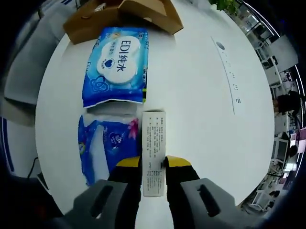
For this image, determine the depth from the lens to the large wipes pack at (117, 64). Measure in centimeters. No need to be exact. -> 15 centimeters
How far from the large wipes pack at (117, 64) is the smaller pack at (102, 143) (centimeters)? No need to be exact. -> 12 centimeters
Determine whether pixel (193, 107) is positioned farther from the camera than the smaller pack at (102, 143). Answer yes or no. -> yes
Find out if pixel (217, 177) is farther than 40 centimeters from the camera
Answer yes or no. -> no
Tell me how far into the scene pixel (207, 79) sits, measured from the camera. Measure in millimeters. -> 208 millimeters
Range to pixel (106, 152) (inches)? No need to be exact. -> 4 inches
